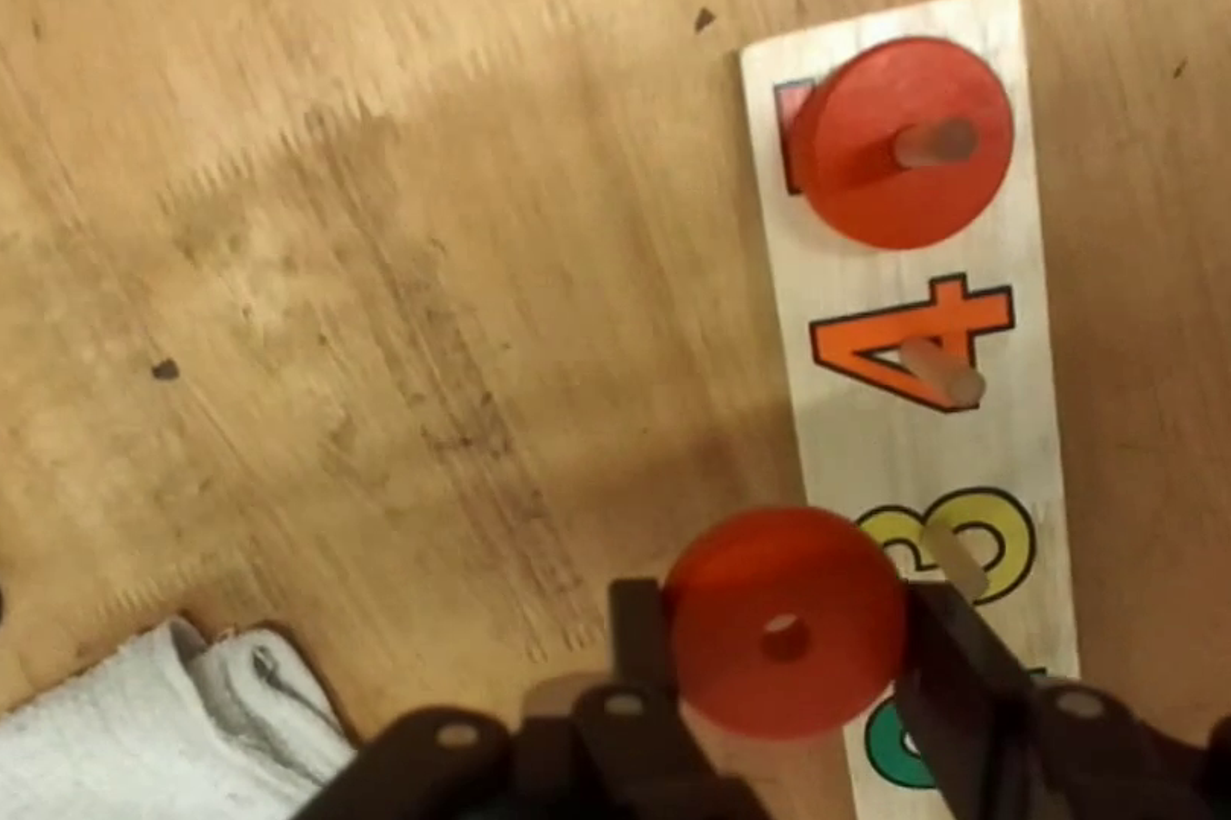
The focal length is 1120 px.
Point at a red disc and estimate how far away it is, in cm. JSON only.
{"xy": [785, 580], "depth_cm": 16.2}
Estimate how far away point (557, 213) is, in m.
0.242
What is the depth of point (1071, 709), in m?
0.125
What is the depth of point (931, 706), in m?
0.154
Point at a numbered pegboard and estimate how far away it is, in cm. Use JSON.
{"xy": [916, 449], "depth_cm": 24.9}
